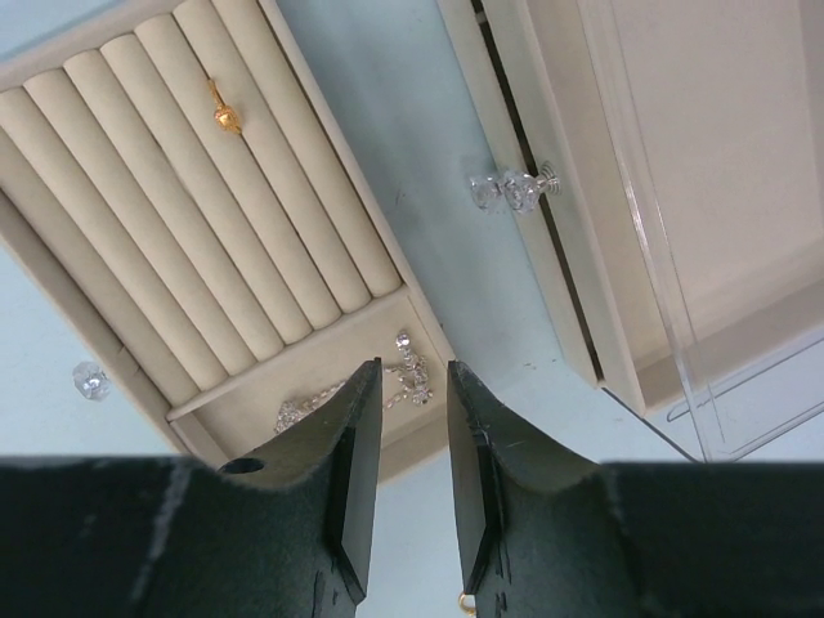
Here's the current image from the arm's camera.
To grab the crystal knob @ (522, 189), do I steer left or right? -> Right
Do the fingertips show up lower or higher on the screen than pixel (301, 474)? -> Higher
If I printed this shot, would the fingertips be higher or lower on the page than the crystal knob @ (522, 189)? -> Lower
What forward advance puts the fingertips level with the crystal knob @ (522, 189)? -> 8 centimeters
